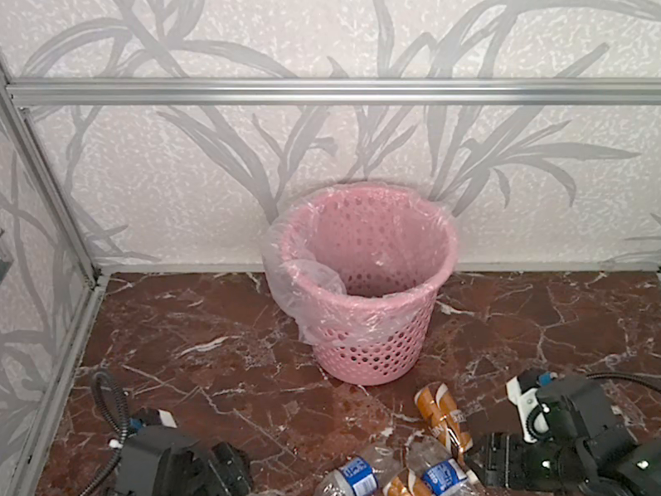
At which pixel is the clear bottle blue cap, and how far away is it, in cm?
(356, 480), 89.1 cm
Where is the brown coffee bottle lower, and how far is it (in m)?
(404, 491), 0.873 m
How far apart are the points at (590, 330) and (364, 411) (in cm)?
46.7
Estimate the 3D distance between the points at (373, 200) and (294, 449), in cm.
43.0
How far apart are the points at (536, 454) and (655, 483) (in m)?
0.164
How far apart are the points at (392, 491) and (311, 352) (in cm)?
31.6
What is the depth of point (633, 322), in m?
1.161
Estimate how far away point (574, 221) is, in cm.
121.3
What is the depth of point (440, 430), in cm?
95.3
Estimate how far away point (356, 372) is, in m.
1.019
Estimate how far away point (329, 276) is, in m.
0.889
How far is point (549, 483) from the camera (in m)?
0.687
